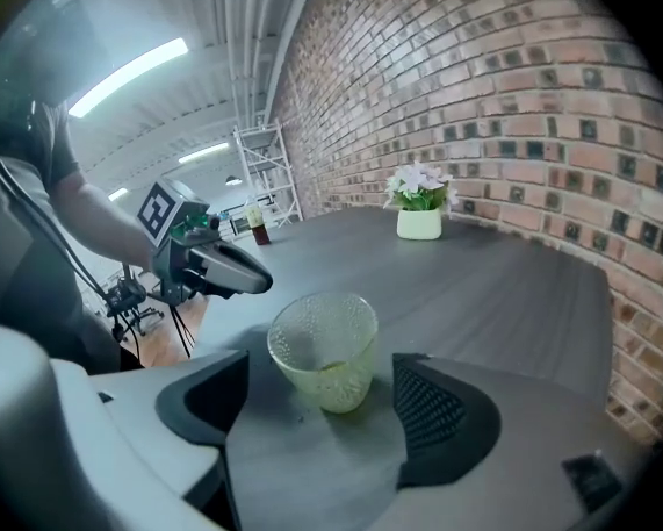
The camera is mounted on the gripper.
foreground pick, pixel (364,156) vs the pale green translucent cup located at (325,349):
pale green translucent cup located at (325,349)
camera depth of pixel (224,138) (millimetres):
3422
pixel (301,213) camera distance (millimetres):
2606
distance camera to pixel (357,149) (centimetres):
90.8
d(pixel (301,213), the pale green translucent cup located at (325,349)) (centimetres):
263.7
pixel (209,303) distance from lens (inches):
14.1
